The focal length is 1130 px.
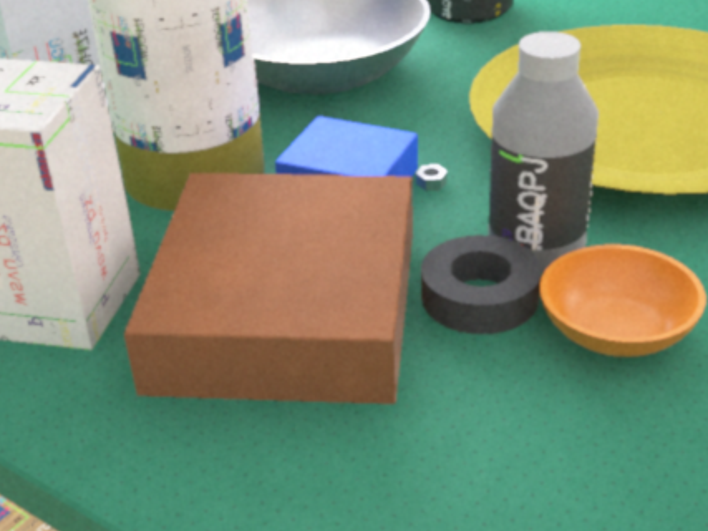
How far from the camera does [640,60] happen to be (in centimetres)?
79.5

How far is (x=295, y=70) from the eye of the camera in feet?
2.427

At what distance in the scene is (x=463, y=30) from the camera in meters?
0.870

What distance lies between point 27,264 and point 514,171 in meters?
0.247

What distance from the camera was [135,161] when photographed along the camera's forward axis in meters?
0.666

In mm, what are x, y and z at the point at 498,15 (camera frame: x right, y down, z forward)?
(112, -193, 877)

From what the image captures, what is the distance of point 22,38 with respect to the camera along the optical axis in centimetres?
68.7

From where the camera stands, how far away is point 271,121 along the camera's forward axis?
762 millimetres

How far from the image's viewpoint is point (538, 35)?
57.1cm

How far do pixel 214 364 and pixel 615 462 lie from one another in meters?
0.188

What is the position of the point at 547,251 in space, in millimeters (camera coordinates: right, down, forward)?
(104, -7, 601)

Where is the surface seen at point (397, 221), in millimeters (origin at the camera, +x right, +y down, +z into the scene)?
(22, -23, 584)

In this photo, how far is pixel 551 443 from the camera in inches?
19.76

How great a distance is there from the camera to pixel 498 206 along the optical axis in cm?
60.1
